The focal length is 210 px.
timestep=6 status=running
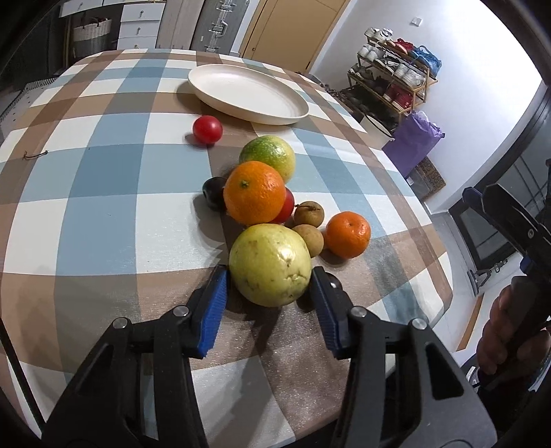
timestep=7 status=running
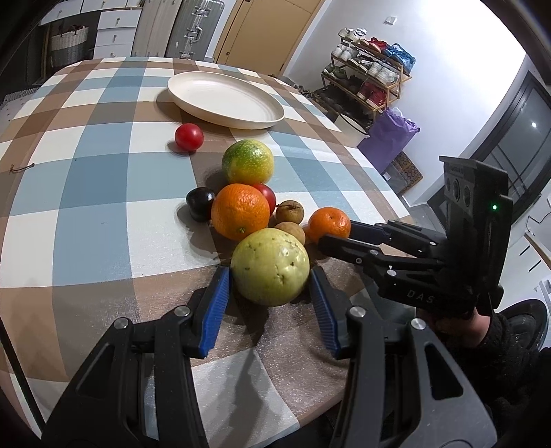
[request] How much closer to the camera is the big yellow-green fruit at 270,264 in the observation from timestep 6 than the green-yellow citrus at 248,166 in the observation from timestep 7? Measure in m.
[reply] 0.068 meters
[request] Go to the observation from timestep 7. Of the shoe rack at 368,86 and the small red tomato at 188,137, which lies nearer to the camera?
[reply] the small red tomato
